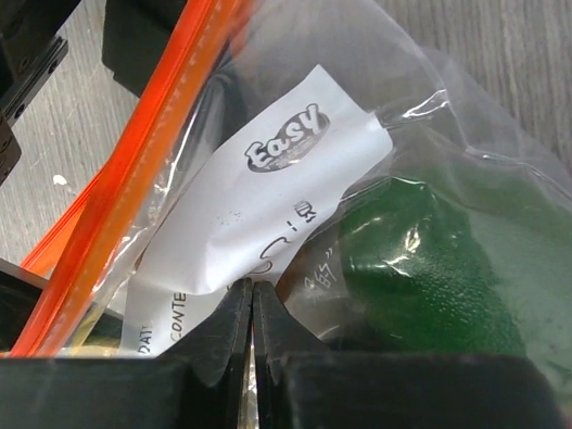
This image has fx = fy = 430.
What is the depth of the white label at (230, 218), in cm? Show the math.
Actual size ≈ 4.1 cm
Edges: (191, 184), (285, 266)
Apparent size = √((285 − 191)² + (266 − 184)²) = 125 px
Distance from the camera = focal length × actual size / apparent size = 430 × 4.1 / 125 = 14.1 cm
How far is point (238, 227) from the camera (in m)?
0.139
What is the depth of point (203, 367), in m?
0.074
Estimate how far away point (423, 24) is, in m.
0.153
